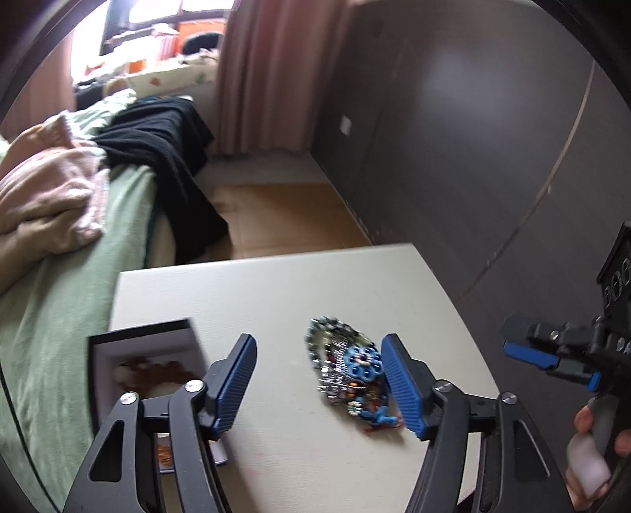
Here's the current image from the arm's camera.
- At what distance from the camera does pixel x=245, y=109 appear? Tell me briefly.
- 111.3 cm from the camera.
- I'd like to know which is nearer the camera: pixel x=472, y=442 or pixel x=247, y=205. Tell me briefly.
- Pixel x=472, y=442 sits closer.
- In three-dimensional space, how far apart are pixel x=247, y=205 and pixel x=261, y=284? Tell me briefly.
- roughly 91.4 cm
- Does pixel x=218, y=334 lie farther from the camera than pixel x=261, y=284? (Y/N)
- N
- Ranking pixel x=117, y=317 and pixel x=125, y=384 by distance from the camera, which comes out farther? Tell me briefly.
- I think pixel x=117, y=317.
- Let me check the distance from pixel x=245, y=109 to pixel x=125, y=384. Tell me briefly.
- Somewhere around 143.8 cm.
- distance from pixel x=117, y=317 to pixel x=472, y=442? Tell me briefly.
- That's roughly 42.0 cm.
